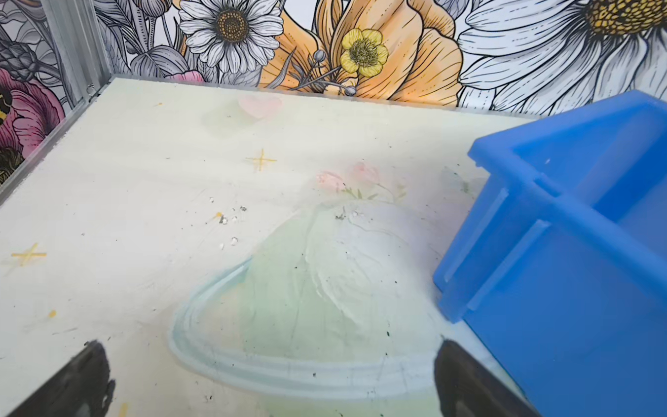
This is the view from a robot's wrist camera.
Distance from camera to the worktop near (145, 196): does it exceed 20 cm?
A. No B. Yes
B
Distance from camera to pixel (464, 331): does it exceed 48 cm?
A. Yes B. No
B
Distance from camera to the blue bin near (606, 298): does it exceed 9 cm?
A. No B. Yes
B
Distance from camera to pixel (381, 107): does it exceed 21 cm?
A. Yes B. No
A
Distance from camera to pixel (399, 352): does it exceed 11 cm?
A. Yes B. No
A
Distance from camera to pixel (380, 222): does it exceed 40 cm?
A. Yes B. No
B
